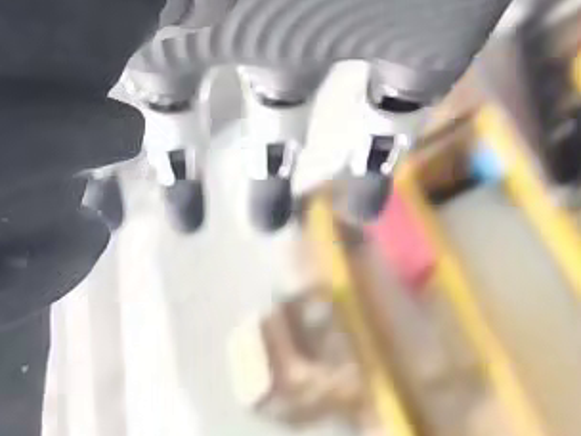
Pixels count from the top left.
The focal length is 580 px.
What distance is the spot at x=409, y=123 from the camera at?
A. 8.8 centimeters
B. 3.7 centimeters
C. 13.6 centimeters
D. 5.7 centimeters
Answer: C
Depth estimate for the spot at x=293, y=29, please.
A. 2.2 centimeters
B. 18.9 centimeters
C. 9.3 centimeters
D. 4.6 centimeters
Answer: C
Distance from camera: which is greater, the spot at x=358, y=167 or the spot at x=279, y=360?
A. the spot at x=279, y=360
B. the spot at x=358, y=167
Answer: A
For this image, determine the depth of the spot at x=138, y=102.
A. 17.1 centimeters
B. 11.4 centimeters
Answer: B
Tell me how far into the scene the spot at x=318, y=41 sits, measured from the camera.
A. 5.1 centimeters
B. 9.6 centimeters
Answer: B
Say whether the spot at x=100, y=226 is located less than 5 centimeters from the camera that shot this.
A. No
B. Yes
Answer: A
